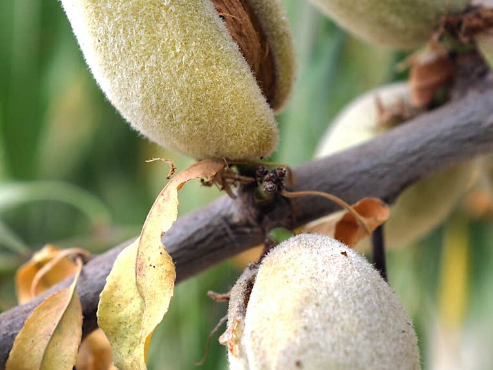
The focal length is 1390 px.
How much is the width of the dried yellow leaf at <146, 283>?

around 0.9 cm

Report the depth value at the dried yellow leaf at <146, 283>.

around 18.7 cm

